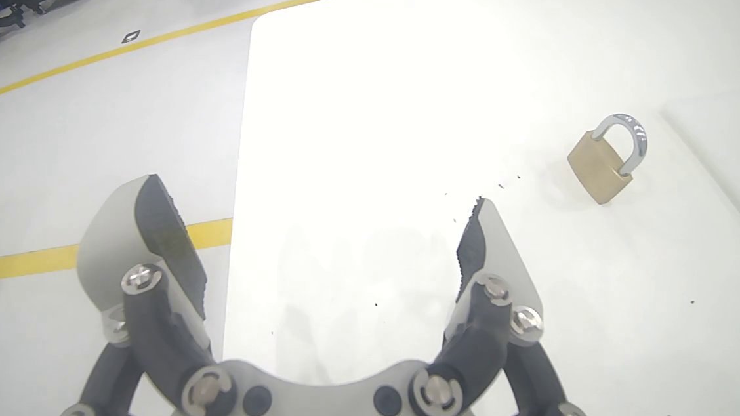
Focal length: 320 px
What does the lock measure across, in inches? Answer: 2.2 inches
How far from the camera would you say the lock is, in inches? Answer: 8.4 inches
